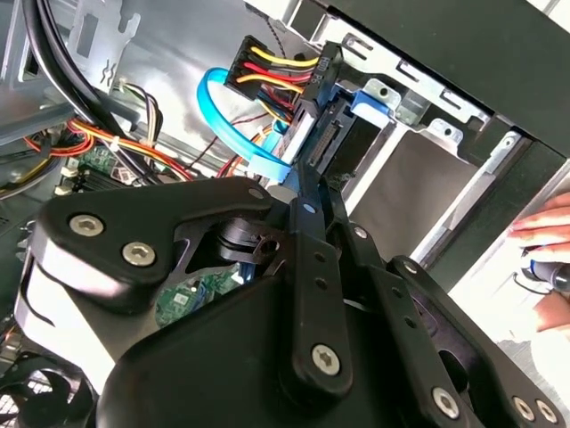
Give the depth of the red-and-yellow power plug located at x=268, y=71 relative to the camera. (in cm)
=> 14.5 cm.
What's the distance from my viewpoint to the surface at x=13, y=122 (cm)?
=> 21.3 cm.
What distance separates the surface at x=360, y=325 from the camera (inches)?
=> 3.4 in.
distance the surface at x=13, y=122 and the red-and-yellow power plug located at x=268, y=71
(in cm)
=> 17.3 cm.
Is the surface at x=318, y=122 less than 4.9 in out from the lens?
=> No.
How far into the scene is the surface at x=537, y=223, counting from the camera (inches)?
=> 13.5 in.
